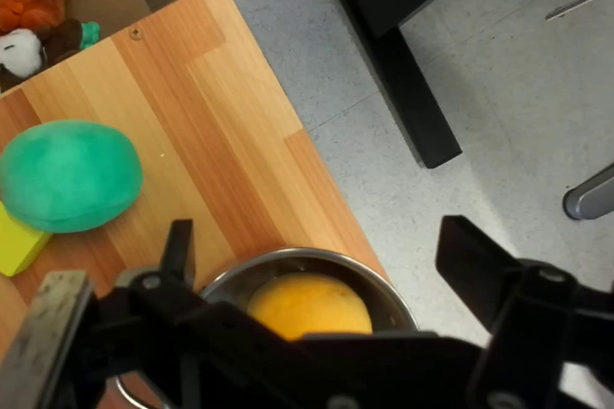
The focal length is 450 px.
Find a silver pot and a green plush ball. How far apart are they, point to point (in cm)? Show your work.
Silver pot: at (233, 288), depth ≈ 25.3 cm
Green plush ball: at (69, 171), depth ≈ 21.2 cm
Offset in the image plane ≈ 9.9 cm
Depth offset = 25.3 − 21.2 = 4.1 cm
Distance = √(offset in the image plane² + depth offset²) = √(9.9² + 4.1²) = 10.7 cm
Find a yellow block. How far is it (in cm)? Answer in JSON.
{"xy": [6, 244], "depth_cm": 23.8}
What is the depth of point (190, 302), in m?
0.108
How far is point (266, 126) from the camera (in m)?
0.282
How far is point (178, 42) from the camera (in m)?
0.277
